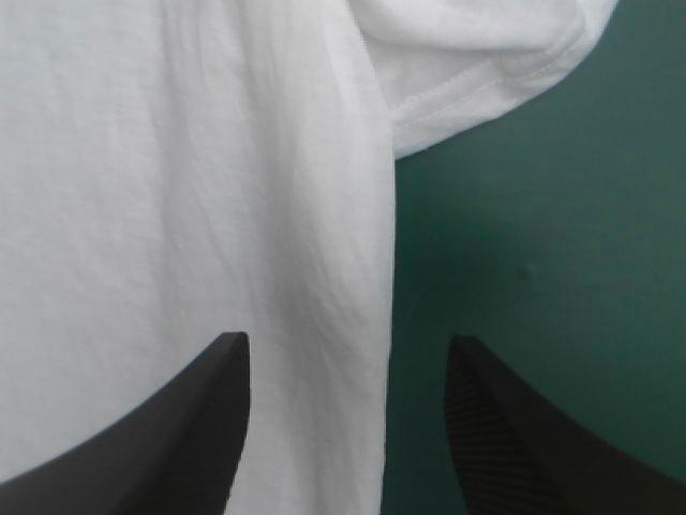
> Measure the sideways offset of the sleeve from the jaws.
right: 32 mm
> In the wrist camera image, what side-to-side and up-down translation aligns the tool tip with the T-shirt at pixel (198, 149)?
left: 46 mm, up: 39 mm
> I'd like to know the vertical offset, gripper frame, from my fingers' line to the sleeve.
up: 64 mm
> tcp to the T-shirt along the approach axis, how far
59 mm
